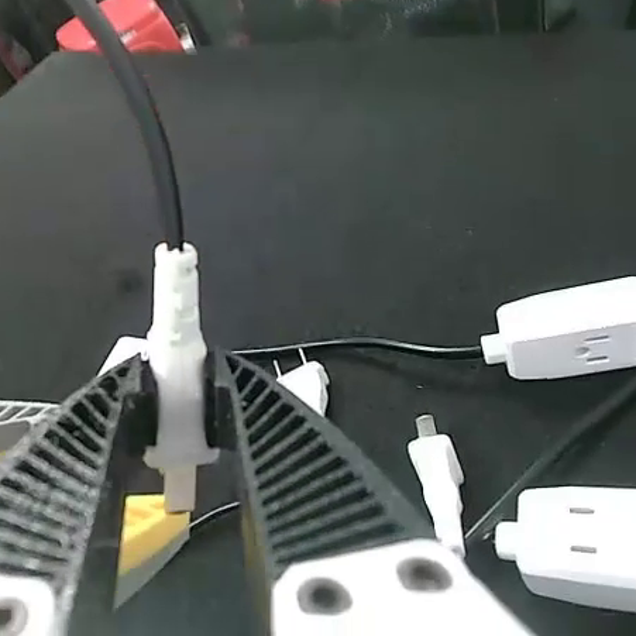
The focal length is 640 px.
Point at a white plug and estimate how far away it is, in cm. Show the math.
Position in the image: (587, 329)
Opposite edges: (564, 290), (579, 374)
Size in the image = √((579 − 564)² + (374 − 290)²) = 85 px
True size ≈ 3.1 cm
Depth = focal length × true size ÷ size in the image = 640 × 3.1 ÷ 85 = 23.3 cm
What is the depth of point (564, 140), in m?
0.321
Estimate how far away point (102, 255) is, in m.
0.404
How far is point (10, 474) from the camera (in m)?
0.090
